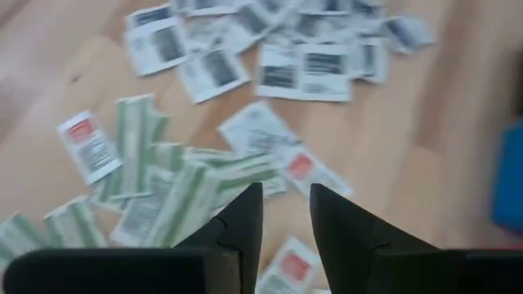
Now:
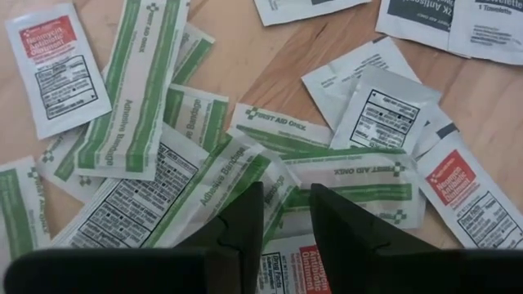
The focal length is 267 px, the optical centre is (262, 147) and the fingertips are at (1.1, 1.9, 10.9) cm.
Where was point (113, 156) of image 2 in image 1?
[128, 187]
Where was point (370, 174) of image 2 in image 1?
[257, 169]
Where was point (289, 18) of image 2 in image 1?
[207, 97]
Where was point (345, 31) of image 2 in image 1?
[238, 99]
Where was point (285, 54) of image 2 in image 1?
[207, 117]
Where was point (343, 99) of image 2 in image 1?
[239, 136]
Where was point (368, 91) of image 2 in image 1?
[251, 130]
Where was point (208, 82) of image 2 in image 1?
[168, 138]
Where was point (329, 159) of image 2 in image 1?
[237, 164]
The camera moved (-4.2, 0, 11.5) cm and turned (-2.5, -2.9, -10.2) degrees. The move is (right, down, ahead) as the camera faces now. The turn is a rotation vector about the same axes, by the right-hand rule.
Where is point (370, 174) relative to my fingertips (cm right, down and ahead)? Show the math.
Match in image 1: (257, 169)
Lens distortion: small
Without the rotation = (257, 169) rotated by (2.5, 2.9, 10.2) degrees = (268, 157)
Shift in x = 268 - 370 = -102 px
Pixels from centre = 268 - 262 = 6 px
Depth = (focal length * move right - pixels from centre * move ahead) / shift = (267 * (-4.2) - 6 * 11.5) / (-102) = (-1121.4 - 69) / (-102) = -1190.4 / (-102) = 11.7 cm
Right of the camera = (x - centre x) * depth / focal length = (370 - 262) * 11.7 / 267 = 4.7 cm
Down from the camera = (y - centre y) * depth / focal length = (174 - 147) * 11.7 / 267 = 1.2 cm
Offset = (right, down, depth) - fingertips = (4.7, 1.2, 11.7) - (1.1, 1.9, 10.9) = (3.6, -0.7, 0.8) cm
Between the fingers? maybe
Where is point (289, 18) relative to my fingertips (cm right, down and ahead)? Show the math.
Match in image 1: (207, 97)
Lens distortion: small
Without the rotation = (207, 97) rotated by (2.5, 2.9, 10.2) degrees = (231, 78)
Shift in y = 78 - 18 = 60 px
Pixels from centre = 78 - 147 = -69 px
Depth = (focal length * move down - pixels from centre * move ahead) / shift = (267 * 0 - (-69) * 11.5) / 60 = (0 - (-793.5)) / 60 = 793.5 / 60 = 13.2 cm
Right of the camera = (x - centre x) * depth / focal length = (289 - 262) * 13.2 / 267 = 1.3 cm
Down from the camera = (y - centre y) * depth / focal length = (18 - 147) * 13.2 / 267 = -6.4 cm
Offset = (right, down, depth) - fingertips = (1.3, -6.4, 13.2) - (1.1, 1.9, 10.9) = (0.2, -8.3, 2.3) cm
Between the fingers? no
